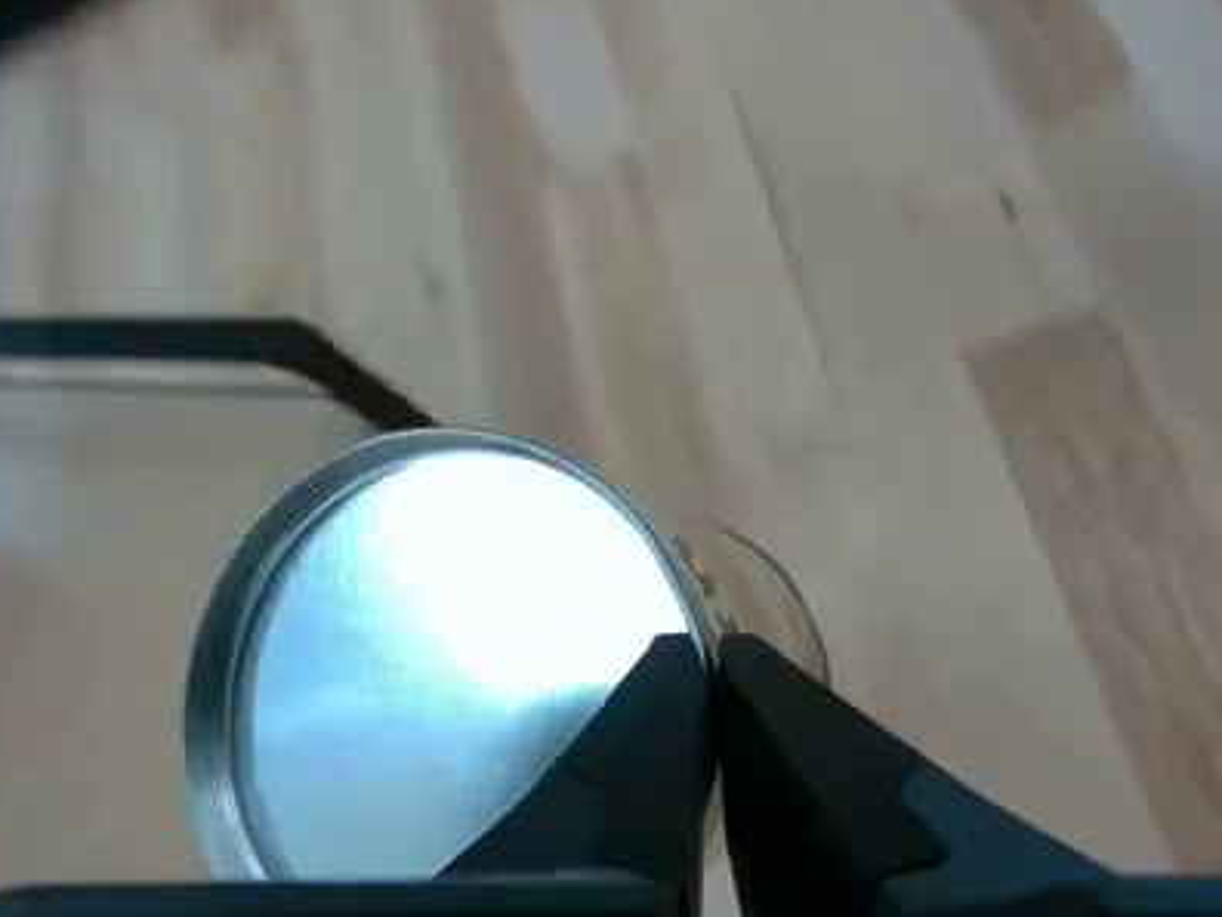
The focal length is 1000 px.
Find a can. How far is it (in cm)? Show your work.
Pixel: (452, 591)
Endpoints: (190, 786), (635, 509)
Apparent span = √((635 - 190)² + (786 - 509)²) = 524 px
Physical span ≈ 6.3 cm
Depth = focal length · physical span / apparent span = 1000 · 6.3 / 524 = 12.0 cm
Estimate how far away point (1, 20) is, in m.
0.627
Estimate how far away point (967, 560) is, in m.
0.316
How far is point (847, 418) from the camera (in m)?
0.346
